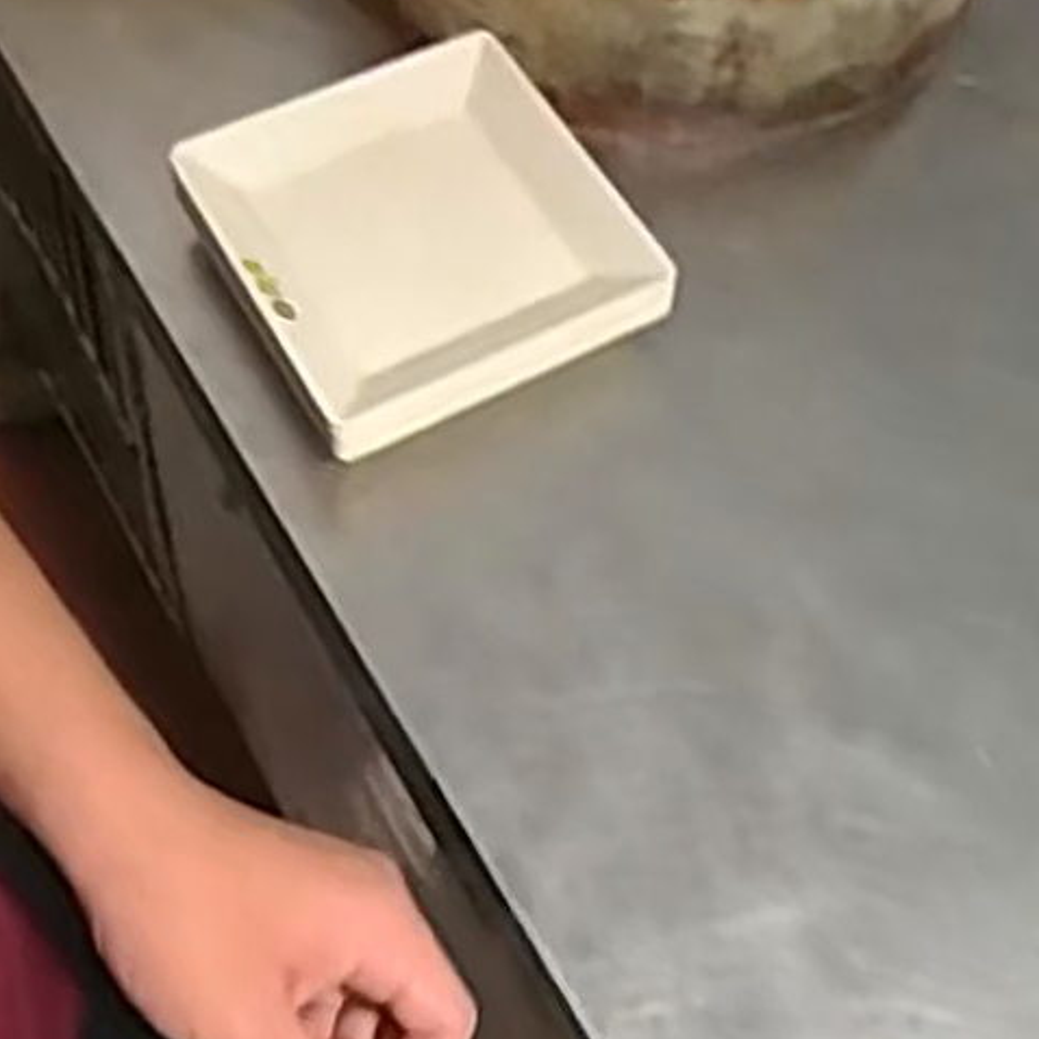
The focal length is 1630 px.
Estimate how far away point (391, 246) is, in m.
0.810
